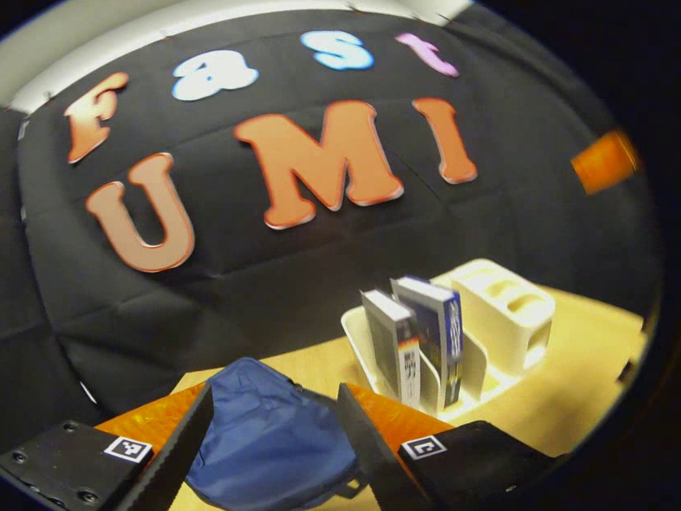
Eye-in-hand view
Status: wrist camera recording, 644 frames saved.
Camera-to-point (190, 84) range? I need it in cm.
52.9 centimetres.
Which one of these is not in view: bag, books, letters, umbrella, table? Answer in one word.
Umbrella
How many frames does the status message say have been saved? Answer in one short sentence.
It says 644 frames have been saved.
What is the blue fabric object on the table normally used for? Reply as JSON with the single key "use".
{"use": "carrying belongings"}
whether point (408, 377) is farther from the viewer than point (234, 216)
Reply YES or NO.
NO.
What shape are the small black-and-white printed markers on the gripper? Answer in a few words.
They are roughly square.
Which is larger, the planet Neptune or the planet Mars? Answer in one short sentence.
Neptune is larger than Mars.
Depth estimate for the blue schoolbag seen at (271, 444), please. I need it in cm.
32.3 centimetres.
